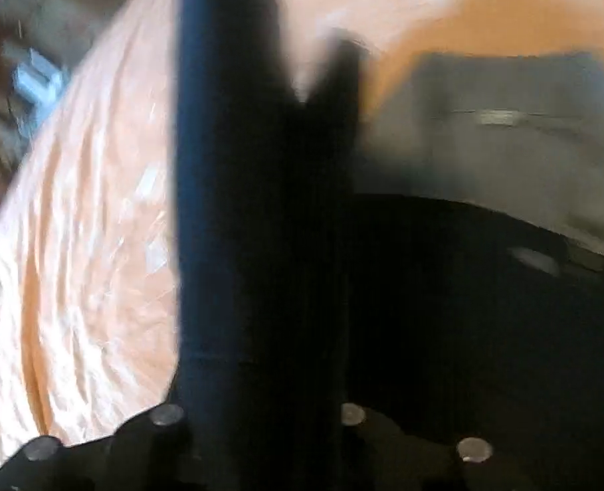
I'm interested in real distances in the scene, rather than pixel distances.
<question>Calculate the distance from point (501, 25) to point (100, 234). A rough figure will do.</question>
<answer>370 mm</answer>
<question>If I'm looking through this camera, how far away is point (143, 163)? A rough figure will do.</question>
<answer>363 mm</answer>
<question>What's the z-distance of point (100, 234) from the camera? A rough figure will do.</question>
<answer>352 mm</answer>
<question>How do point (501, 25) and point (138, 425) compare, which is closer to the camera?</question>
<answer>Point (138, 425)</answer>
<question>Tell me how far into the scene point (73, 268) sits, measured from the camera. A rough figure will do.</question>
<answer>356 mm</answer>
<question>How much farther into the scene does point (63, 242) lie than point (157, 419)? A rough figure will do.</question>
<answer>308 mm</answer>
